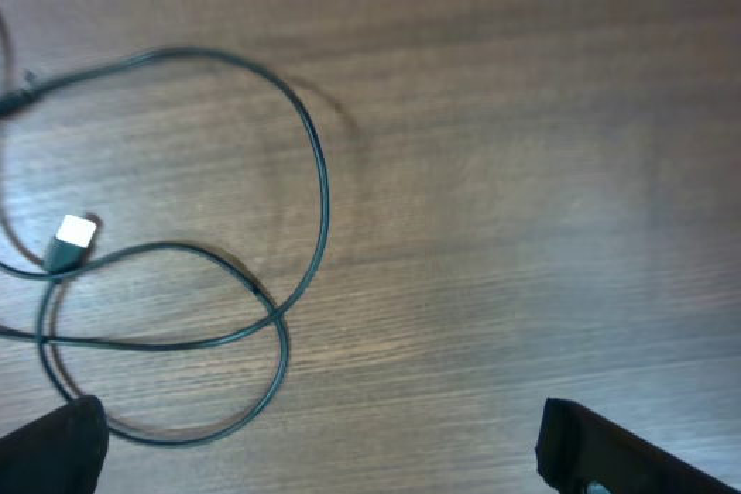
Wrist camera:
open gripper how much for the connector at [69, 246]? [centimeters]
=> 1.8 centimeters
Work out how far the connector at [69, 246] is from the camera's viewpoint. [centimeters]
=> 22.4 centimeters
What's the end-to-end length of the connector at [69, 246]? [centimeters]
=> 3.0 centimeters
